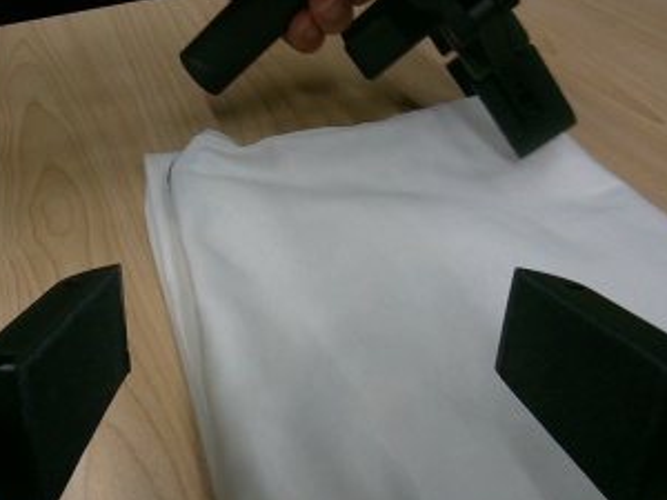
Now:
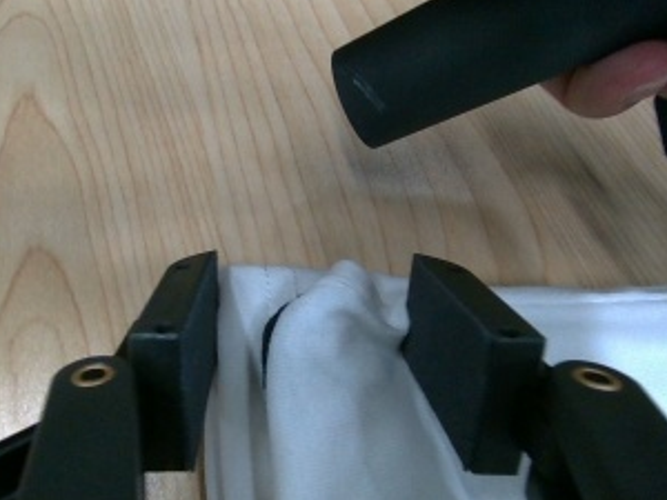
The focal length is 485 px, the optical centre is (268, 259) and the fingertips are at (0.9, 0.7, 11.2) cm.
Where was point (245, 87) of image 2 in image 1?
[162, 82]
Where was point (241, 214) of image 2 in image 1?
[162, 138]
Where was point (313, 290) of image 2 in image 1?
[188, 146]
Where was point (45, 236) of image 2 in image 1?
[54, 161]
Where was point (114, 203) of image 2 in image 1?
[90, 142]
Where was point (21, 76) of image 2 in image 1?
[28, 94]
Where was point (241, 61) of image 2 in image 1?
[158, 70]
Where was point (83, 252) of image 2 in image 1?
[75, 164]
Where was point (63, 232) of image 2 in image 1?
[63, 158]
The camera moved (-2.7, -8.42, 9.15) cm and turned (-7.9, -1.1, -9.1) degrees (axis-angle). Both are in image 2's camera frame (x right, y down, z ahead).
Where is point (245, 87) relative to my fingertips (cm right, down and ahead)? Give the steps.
Same point in image 1: (162, 82)
Lens distortion: small
Without the rotation = (162, 82) rotated by (7.9, 1.1, 9.1) degrees = (202, -12)
Parallax in y = -12 − 87 = -99 px
Pixels from centre = -12 − 259 = -271 px
Depth = (focal length × move down − pixels from centre × move ahead) / parallax = (485 × (-8.42) − (-271) × 9.15) / (-99) = (-4083.7 − (-2479.65)) / (-99) = -1604.05 / (-99) = 16.2 cm
Right of the camera = (x − centre x) × depth / focal length = (245 − 268) × 16.2 / 485 = -0.8 cm
Down from the camera = (y − centre y) × depth / focal length = (87 − 259) × 16.2 / 485 = -5.7 cm
From the fingertips = (right, down, depth) − fingertips = (-0.8, -5.7, 16.2) − (0.9, 0.7, 11.2) = (-1.7, -6.4, 5.0) cm
Between the fingers? no
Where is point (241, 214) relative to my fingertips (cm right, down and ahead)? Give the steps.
Same point in image 1: (162, 138)
Lens distortion: small
Without the rotation = (162, 138) rotated by (7.9, 1.1, 9.1) degrees = (194, 49)
Parallax in y = 49 − 214 = -165 px
Pixels from centre = 49 − 259 = -210 px
Depth = (focal length × move down − pixels from centre × move ahead) / parallax = (485 × (-8.42) − (-210) × 9.15) / (-165) = (-4083.7 − (-1921.5)) / (-165) = -2162.2 / (-165) = 13.1 cm
Right of the camera = (x − centre x) × depth / focal length = (241 − 268) × 13.1 / 485 = -0.7 cm
Down from the camera = (y − centre y) × depth / focal length = (214 − 259) × 13.1 / 485 = -1.2 cm
From the fingertips = (right, down, depth) − fingertips = (-0.7, -1.2, 13.1) − (0.9, 0.7, 11.2) = (-1.6, -1.9, 1.9) cm
Between the fingers? no
